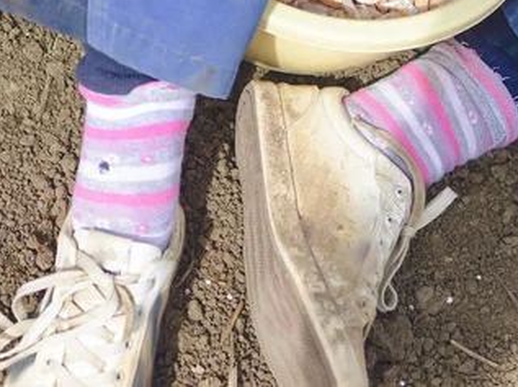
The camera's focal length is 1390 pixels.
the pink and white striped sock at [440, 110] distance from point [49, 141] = 27 cm
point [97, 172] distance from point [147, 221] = 5 cm
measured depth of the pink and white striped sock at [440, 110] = 94 cm
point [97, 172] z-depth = 90 cm
